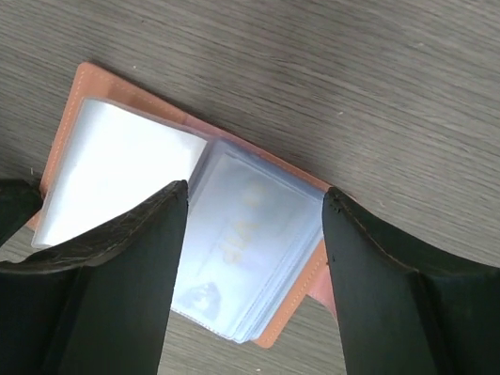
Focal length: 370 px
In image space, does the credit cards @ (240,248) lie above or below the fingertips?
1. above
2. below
2.
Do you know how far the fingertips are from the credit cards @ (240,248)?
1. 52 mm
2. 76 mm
1.
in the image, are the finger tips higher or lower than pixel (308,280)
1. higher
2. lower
1.
